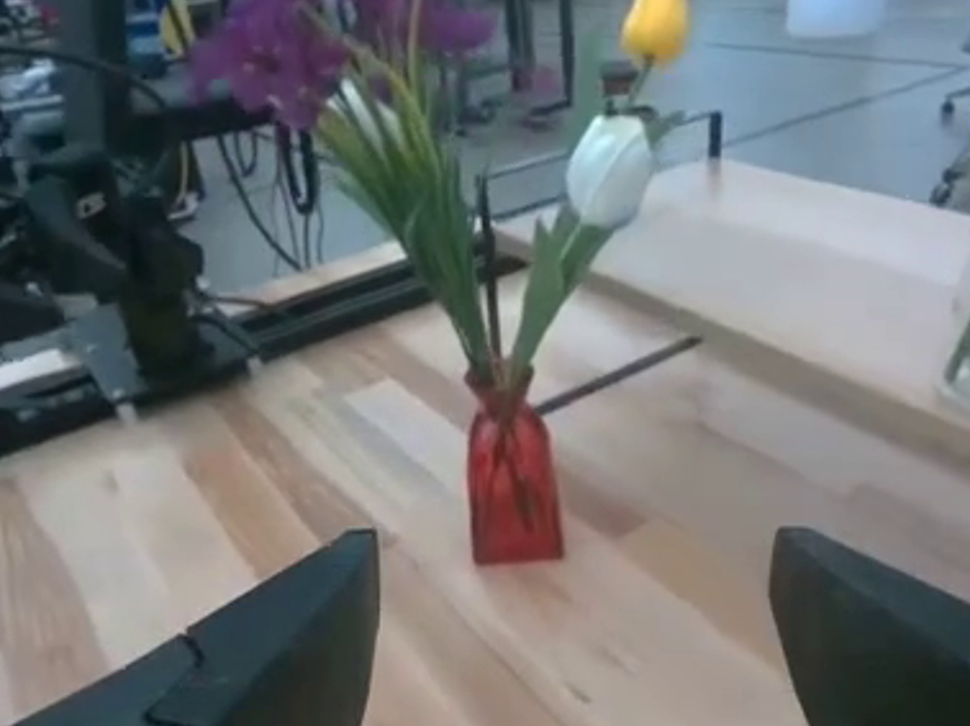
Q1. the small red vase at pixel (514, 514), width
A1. About 5cm.

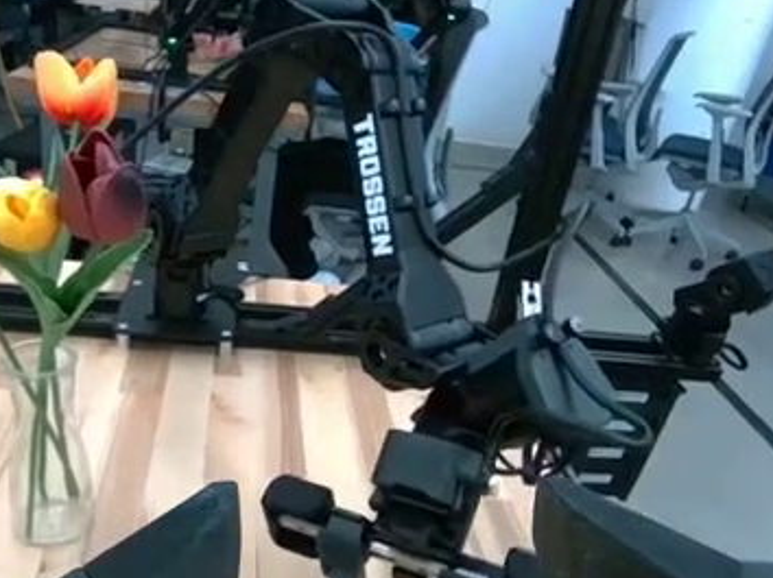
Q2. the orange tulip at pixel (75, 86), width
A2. About 5cm.

